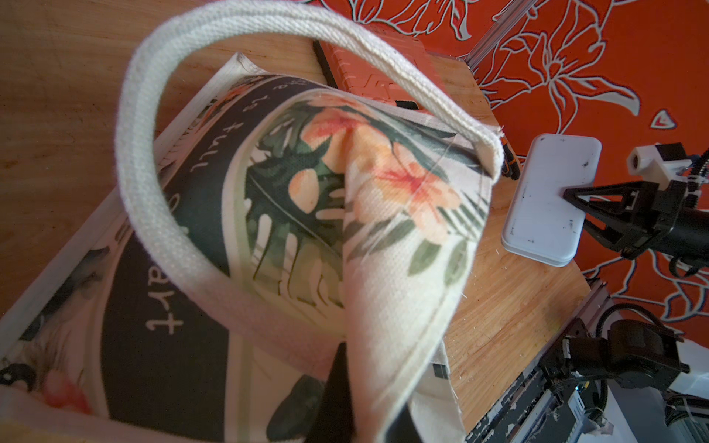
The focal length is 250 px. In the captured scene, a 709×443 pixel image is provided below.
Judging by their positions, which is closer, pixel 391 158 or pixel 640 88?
pixel 391 158

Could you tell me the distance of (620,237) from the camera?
0.346m

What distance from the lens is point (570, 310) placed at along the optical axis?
1.809 ft

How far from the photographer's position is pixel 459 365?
37.0 centimetres

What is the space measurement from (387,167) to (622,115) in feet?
2.698

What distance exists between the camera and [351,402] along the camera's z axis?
0.213ft

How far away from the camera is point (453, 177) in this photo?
0.328 feet

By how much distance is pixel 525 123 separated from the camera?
76.4cm

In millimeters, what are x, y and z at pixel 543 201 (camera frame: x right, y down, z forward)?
(293, -19, 393)

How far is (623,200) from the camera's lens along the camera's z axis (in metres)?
0.335

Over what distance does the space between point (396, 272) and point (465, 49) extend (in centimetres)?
95.5

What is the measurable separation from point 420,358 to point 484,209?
0.195 feet

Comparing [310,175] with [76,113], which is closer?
[310,175]

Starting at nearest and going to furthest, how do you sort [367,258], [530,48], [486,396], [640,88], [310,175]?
[367,258] → [310,175] → [486,396] → [640,88] → [530,48]

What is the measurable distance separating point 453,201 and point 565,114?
32.73 inches

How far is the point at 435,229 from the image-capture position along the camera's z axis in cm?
8.2

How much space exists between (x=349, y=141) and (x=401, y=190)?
0.035m

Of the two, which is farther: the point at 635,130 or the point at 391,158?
the point at 635,130

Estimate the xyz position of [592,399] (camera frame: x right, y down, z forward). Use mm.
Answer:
(434, 325, 462)

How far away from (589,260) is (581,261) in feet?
0.063

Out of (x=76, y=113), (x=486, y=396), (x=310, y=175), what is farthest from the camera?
(x=486, y=396)

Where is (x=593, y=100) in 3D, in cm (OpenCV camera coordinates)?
(59.5, -27.0, 62.8)

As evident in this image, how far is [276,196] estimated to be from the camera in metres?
0.122
